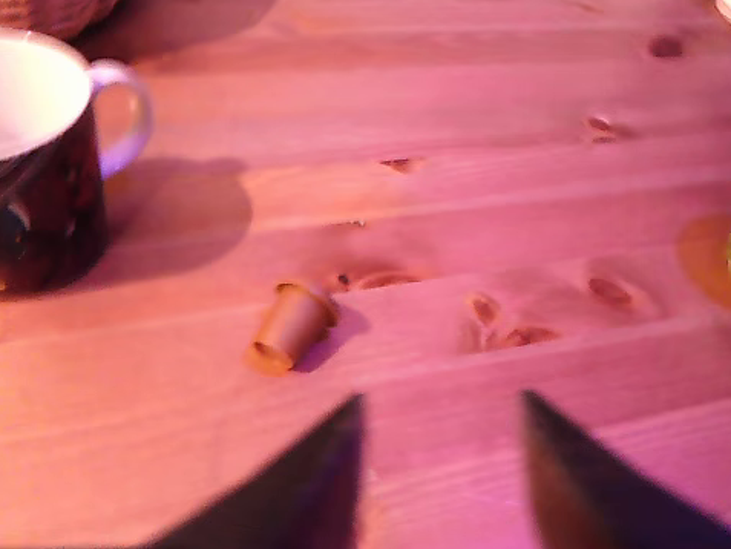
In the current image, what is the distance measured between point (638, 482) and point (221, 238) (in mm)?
265

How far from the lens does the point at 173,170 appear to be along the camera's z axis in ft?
1.18

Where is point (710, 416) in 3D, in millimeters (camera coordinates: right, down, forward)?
(146, 60, 291)

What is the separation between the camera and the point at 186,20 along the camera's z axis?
1.487 feet

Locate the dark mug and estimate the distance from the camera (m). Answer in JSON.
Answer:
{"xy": [11, 163], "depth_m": 0.245}

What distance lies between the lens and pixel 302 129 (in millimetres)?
393

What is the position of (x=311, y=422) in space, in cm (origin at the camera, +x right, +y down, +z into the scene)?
(-2.0, 5.7, 27.2)

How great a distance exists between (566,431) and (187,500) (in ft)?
0.57

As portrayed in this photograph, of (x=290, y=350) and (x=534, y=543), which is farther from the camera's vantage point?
(x=290, y=350)

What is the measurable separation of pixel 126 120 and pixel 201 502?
8.62 inches

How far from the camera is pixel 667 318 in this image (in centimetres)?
32.6

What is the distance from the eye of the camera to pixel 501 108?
16.87 inches

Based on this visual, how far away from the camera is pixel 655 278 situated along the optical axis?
0.34 metres

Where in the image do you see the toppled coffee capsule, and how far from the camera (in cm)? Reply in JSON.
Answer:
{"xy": [293, 324], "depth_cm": 28.4}

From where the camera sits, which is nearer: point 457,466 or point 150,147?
point 457,466

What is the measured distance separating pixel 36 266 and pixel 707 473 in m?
0.28

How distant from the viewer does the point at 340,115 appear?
0.41 meters

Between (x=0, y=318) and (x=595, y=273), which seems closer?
(x=0, y=318)

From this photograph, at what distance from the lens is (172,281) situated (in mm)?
311

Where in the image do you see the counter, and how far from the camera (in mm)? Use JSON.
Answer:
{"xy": [529, 178], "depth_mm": 386}
